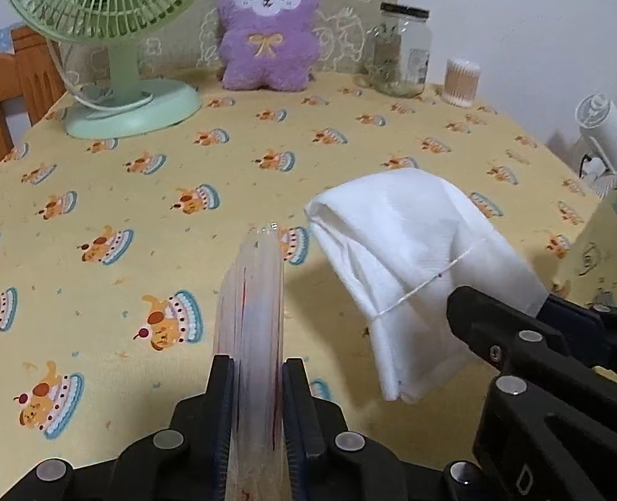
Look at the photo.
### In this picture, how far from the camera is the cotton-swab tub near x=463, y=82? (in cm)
Around 51.7 cm.

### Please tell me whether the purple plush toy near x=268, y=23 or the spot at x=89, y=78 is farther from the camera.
The spot at x=89, y=78.

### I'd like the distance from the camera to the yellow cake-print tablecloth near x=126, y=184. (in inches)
Around 11.3 in.

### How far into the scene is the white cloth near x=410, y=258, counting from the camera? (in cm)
Around 13.3 cm.

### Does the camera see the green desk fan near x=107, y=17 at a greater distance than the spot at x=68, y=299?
Yes.

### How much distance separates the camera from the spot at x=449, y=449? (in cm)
Around 14.6 cm.

